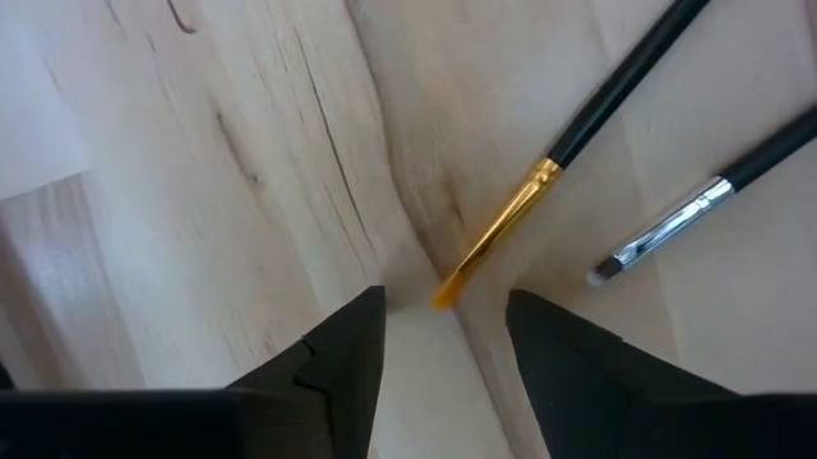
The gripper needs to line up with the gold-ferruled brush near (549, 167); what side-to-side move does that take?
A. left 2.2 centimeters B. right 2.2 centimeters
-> B.
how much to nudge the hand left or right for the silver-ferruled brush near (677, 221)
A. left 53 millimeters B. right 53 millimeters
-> B.
